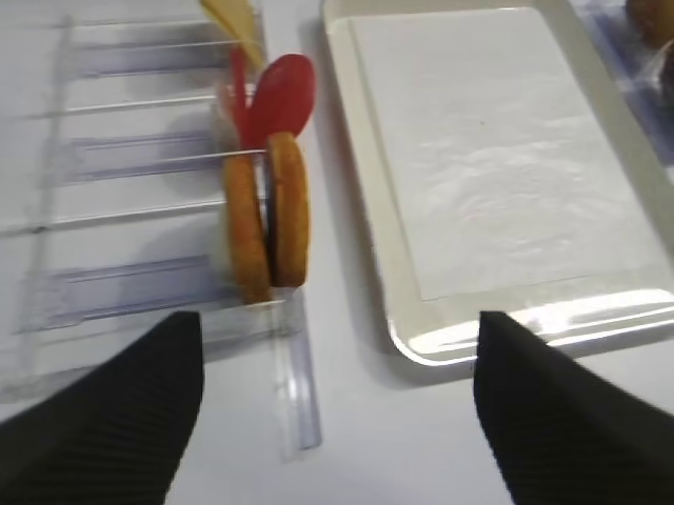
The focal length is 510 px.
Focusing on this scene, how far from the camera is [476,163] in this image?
0.436 metres

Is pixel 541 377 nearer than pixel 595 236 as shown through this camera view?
Yes

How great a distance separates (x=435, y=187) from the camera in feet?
1.379

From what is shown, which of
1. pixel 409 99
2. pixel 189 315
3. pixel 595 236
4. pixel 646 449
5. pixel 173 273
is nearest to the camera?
pixel 646 449

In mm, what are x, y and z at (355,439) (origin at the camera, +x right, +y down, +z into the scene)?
(11, 132, 325)

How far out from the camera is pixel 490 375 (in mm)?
110

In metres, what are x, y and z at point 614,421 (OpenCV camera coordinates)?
(0.038, 0.027, 0.072)

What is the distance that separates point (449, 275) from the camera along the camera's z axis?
38.3cm

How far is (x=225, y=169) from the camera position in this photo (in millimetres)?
305

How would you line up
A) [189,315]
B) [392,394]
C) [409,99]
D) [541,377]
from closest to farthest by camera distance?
[541,377] → [189,315] → [392,394] → [409,99]

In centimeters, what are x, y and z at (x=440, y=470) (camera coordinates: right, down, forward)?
(6.3, 15.0, 32.1)

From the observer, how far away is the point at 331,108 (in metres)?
0.455

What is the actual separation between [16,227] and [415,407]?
30.7cm

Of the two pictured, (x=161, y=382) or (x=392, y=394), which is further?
(x=392, y=394)

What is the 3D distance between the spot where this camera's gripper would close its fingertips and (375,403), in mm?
233

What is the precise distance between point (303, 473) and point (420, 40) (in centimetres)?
39.4

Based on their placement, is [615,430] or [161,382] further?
[161,382]

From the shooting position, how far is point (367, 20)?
0.511 metres

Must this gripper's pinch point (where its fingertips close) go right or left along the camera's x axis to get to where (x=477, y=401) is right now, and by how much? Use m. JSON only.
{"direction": "right", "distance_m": 0.031}

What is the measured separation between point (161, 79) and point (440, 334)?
319 millimetres

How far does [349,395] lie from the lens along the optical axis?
33.7 cm

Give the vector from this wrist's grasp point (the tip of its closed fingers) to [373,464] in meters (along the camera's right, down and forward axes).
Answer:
(0.021, 0.117, 0.198)

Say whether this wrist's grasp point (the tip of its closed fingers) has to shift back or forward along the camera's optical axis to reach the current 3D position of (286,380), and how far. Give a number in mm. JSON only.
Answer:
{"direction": "forward", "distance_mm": 217}

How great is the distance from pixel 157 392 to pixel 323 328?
0.267 metres

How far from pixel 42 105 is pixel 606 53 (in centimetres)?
52.1

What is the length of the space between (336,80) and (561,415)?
1.356 ft

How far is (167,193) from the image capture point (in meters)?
0.399
